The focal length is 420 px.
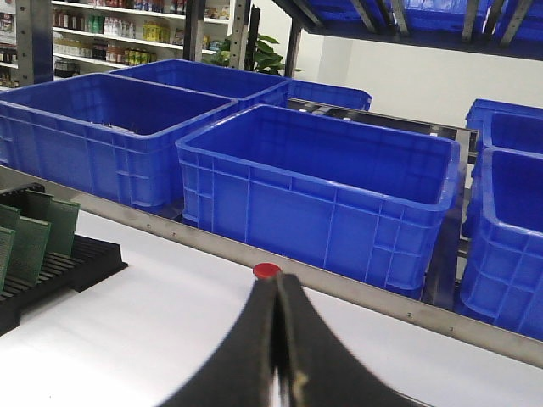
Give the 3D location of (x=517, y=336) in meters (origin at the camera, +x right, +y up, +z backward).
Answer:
(0.323, -0.185, -0.547)

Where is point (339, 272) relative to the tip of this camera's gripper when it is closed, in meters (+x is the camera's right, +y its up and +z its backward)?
(0.106, -0.089, -0.525)

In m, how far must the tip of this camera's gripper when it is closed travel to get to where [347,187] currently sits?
0.475

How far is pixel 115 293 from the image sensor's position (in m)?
0.577

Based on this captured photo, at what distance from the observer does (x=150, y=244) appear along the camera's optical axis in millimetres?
723

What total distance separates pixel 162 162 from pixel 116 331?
330 millimetres

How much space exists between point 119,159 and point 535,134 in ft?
3.076

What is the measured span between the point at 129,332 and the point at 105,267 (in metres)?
0.138

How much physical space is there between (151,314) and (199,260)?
15.9cm

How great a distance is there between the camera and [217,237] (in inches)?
27.75

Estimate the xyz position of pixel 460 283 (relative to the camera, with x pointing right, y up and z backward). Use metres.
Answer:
(0.284, -0.133, -0.625)

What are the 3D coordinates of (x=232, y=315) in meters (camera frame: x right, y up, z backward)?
(-0.049, -0.164, -0.566)

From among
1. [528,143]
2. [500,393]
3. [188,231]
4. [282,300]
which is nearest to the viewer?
[282,300]

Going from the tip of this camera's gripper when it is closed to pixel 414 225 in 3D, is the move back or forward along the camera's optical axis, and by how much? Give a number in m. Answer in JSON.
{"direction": "forward", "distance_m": 0.438}

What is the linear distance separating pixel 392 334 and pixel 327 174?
41.4 centimetres

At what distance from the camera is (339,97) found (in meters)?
2.189

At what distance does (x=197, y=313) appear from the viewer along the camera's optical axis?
0.560 metres

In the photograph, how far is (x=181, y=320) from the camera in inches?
21.36

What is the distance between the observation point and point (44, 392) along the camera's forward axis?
410mm

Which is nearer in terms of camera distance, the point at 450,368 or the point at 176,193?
the point at 450,368

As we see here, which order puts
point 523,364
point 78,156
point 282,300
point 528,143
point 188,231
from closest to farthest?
point 282,300 → point 523,364 → point 188,231 → point 78,156 → point 528,143

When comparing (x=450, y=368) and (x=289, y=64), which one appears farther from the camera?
(x=289, y=64)

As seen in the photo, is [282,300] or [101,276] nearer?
[282,300]

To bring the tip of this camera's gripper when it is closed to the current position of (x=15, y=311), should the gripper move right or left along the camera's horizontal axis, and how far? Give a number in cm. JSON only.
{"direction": "left", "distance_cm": 29.6}

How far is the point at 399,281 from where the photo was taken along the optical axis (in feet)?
1.981

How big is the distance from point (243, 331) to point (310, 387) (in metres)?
0.022

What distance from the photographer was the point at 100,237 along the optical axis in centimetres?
72.4
